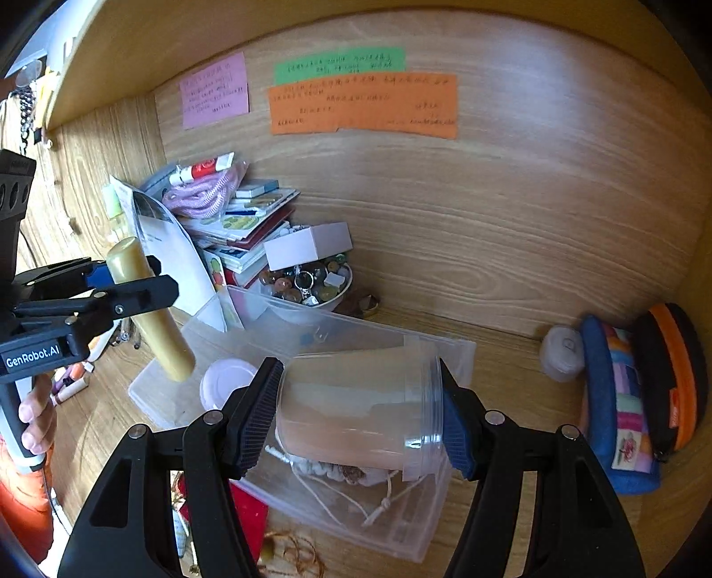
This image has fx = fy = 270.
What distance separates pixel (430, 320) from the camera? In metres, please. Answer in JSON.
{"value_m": 0.33}
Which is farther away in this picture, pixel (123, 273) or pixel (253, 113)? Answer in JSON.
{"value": "pixel (253, 113)"}
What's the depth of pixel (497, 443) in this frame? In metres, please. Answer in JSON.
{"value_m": 0.06}
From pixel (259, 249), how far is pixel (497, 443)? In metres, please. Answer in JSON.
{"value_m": 0.29}
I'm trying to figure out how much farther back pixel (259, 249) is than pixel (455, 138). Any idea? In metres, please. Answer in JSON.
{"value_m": 0.09}
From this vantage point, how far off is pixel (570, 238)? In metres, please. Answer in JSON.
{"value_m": 0.21}
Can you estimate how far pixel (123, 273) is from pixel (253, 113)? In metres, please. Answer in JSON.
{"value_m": 0.26}
